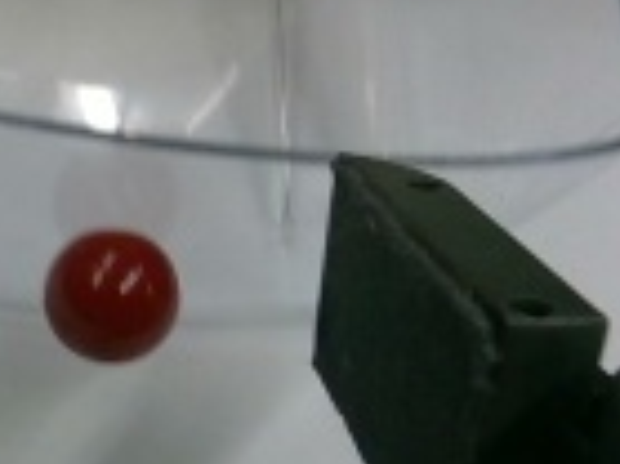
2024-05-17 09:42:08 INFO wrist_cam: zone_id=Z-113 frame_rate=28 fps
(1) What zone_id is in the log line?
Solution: Z-113
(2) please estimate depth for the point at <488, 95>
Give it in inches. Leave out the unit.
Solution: 9.2
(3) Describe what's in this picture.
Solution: A shiny red ball sits on a pale surface near a clear curved wall, with a dark gripper finger at the right.
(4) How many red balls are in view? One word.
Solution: One
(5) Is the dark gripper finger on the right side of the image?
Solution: Yes, on the right.
